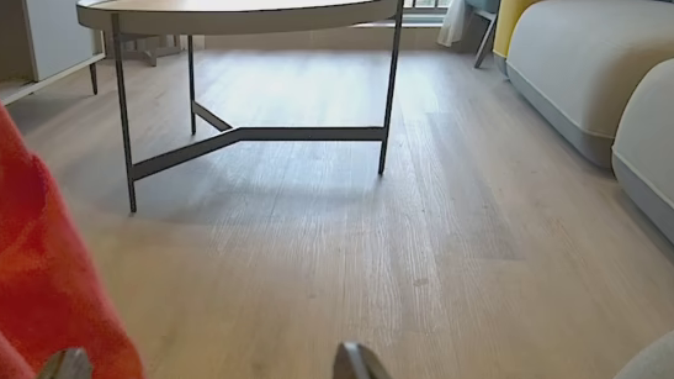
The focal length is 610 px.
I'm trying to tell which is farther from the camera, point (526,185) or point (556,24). point (556,24)
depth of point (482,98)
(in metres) 2.55 meters
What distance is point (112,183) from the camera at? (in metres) 1.64 meters
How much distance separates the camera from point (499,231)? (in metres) 1.43 meters
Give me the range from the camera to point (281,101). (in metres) 2.48 meters
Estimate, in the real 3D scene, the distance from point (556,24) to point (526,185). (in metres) 0.76 meters
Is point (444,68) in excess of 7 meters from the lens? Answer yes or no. no
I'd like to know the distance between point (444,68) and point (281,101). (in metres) 0.92 meters
